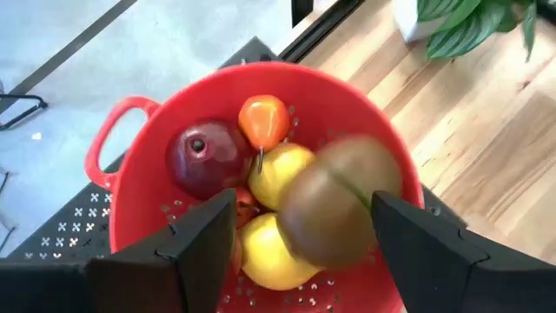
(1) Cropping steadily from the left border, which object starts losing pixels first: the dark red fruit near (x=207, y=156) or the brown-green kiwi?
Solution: The dark red fruit
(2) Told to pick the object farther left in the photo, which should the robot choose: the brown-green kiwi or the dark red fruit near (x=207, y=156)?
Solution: The dark red fruit
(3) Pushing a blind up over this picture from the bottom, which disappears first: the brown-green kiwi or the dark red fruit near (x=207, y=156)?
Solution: The brown-green kiwi
